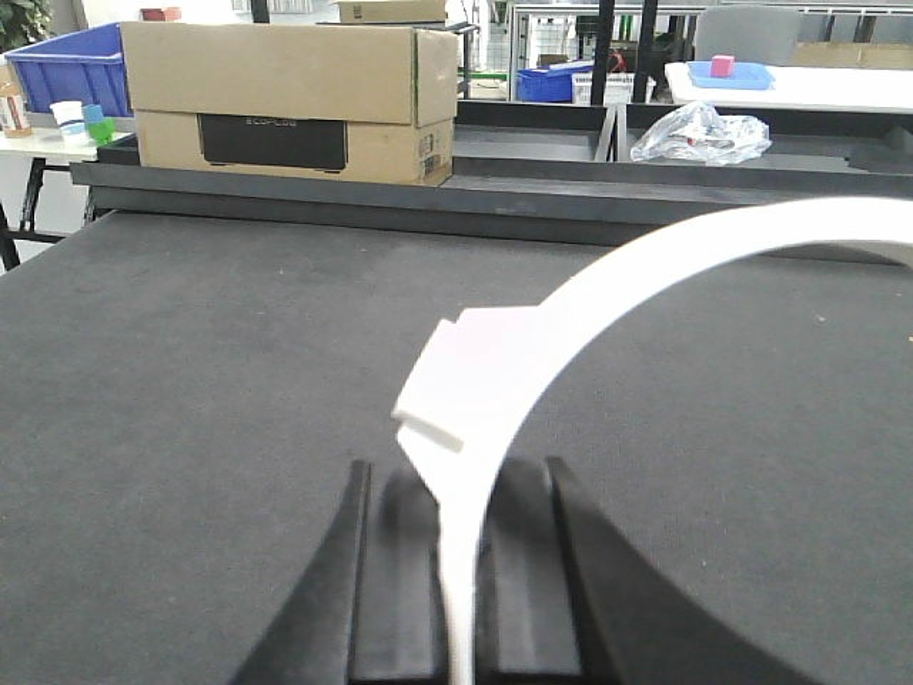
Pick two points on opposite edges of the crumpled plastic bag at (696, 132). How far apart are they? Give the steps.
Actual size ≈ 27.0 cm
Opposite edges: (647, 131), (770, 136)
Size in the image = sqrt((770 - 647)^2 + (136 - 131)^2) = 123 px
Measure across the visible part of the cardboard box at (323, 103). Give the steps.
Actual size ≈ 53.5 cm
Opposite edges: (130, 101), (457, 106)
Size in the image = sqrt((457 - 130)^2 + (106 - 101)^2) = 327 px
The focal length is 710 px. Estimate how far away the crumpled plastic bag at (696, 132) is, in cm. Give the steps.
Distance = focal length * actual size / size in the image = 710 * 27.0 / 123 = 155.9 cm
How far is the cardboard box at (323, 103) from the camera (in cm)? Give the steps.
Distance = focal length * actual size / size in the image = 710 * 53.5 / 327 = 116.2 cm
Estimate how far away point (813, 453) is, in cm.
62.9
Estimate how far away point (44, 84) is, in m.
1.915
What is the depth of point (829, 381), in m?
0.733
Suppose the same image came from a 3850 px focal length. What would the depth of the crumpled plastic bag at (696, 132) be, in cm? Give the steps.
Distance = focal length * actual size / size in the image = 3850 * 27.0 / 123 = 845.1 cm
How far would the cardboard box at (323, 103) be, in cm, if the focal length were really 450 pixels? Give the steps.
Distance = focal length * actual size / size in the image = 450 * 53.5 / 327 = 73.6 cm
